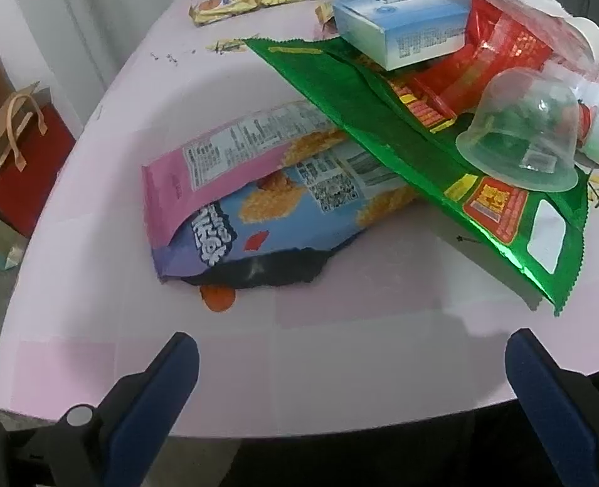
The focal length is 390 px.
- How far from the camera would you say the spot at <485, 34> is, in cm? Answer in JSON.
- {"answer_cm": 20.8}
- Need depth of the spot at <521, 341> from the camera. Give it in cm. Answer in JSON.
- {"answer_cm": 9.2}
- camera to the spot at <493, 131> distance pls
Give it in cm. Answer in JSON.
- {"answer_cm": 20.4}
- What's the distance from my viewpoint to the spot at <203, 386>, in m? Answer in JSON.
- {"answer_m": 0.188}
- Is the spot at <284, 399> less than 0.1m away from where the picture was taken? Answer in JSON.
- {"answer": false}
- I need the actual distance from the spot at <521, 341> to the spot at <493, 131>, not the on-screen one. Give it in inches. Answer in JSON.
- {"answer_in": 6.2}
